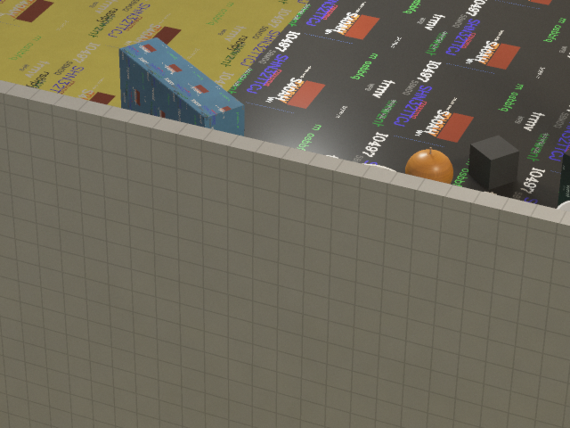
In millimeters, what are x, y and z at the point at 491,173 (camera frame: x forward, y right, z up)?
(2550, 278, 55)

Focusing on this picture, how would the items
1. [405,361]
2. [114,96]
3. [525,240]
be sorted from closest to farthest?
[525,240] < [405,361] < [114,96]

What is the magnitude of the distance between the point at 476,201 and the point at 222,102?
0.686m

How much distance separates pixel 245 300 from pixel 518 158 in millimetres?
916

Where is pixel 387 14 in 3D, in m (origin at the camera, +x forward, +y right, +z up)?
(2.987, 0.163, 0.315)

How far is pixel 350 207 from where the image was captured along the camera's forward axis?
163.1 centimetres

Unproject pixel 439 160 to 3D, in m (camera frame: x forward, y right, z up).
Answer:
(2.516, 0.206, 0.071)

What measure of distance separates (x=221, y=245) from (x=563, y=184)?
88.4cm

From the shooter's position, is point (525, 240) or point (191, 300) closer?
point (525, 240)

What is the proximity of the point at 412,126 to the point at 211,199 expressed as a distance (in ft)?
3.446

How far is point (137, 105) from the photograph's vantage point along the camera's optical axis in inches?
91.58

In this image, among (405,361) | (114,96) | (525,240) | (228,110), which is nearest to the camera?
(525,240)

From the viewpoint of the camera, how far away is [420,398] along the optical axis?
5.612ft

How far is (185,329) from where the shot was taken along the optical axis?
178.2 centimetres

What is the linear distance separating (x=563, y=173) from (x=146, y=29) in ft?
8.418

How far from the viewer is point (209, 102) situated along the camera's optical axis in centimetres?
221.5

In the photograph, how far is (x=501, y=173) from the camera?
2562mm

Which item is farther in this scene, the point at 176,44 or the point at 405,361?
the point at 176,44

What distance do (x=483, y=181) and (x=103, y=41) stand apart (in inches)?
95.43

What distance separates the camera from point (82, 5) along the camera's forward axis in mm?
5008

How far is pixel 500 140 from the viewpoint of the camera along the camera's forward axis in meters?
2.580

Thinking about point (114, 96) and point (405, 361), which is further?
point (114, 96)

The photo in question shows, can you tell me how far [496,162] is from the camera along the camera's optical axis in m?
2.546
